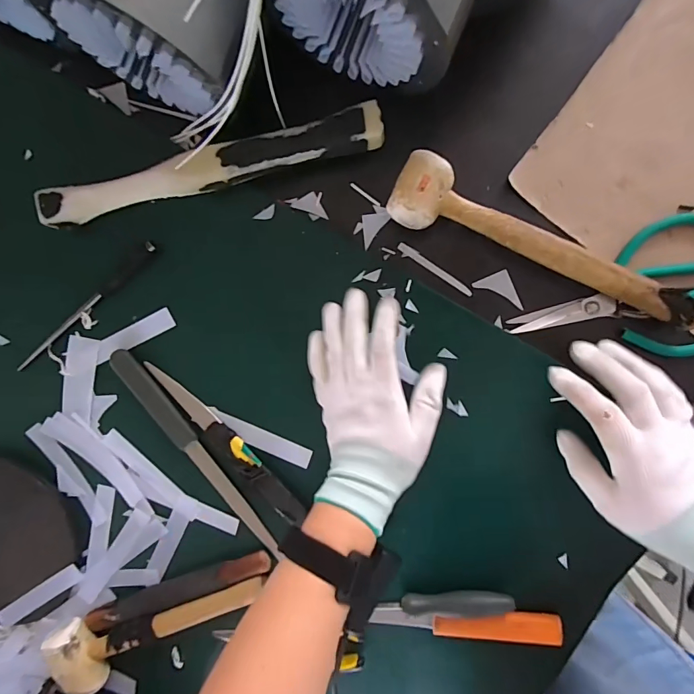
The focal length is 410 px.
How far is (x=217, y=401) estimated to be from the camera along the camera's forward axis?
41.6 cm

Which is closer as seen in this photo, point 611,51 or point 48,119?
point 611,51

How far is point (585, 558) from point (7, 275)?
0.66 m

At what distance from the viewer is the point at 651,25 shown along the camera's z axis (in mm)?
333

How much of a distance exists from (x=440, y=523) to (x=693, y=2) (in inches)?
19.60

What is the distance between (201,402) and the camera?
41.4 centimetres

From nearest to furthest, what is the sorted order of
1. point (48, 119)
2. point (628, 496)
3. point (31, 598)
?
point (628, 496)
point (48, 119)
point (31, 598)

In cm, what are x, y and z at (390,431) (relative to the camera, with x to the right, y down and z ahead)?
(3.6, 6.9, 33.4)

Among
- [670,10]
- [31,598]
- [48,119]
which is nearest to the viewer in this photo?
[670,10]

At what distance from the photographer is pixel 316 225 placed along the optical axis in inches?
15.15

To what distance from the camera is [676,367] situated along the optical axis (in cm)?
35.1

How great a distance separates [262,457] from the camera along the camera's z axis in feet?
1.35

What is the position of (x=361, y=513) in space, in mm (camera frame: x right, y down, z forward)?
(11, 134, 328)

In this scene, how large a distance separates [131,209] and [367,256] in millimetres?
230

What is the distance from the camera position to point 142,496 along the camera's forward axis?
435mm

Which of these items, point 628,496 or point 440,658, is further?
point 440,658

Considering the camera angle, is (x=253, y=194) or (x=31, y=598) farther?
(x=31, y=598)

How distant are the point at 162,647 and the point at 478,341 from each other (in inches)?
19.76

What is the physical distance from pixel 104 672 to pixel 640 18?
2.692ft

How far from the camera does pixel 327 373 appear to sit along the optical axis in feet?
1.20

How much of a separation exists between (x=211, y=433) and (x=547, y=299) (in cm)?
34.6

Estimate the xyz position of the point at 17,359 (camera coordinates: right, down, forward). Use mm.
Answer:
(-360, 14, 443)

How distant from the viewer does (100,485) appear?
446mm
